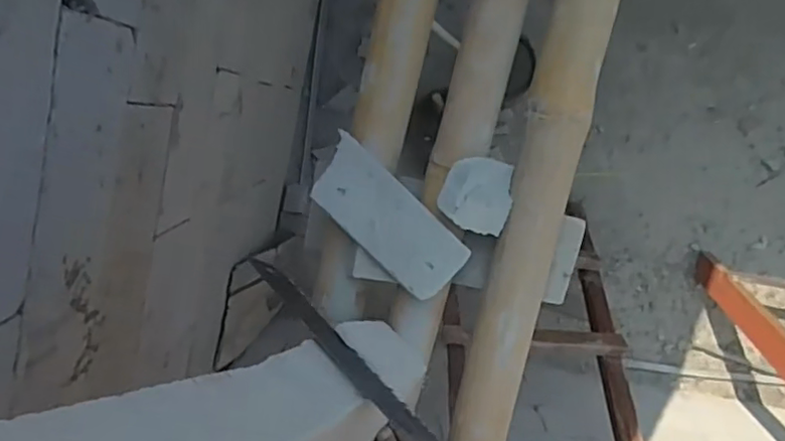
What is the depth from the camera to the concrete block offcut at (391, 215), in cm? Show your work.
Edges: (329, 165), (449, 281)
True size parallel to the image plane: about 17.3 cm
Apparent size = sqrt((449 - 329)^2 + (281 - 165)^2) = 167 px
Focal length: about 630 px
Distance = focal length * true size / apparent size = 630 * 17.3 / 167 = 65.3 cm
